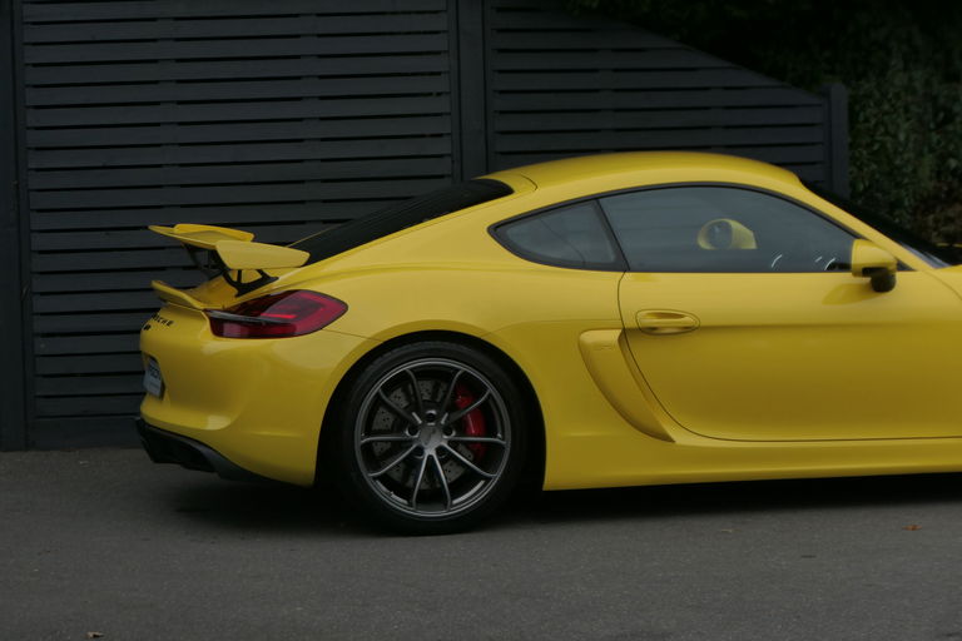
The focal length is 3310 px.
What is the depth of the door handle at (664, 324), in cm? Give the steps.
Opposite edges: (636, 322), (700, 322)
Actual span ≈ 21.9 cm
Span in pixels = 700 - 636 = 64 px
Distance = focal length × actual span / span in pixels = 3310 × 21.9 / 64 = 1132.6 cm
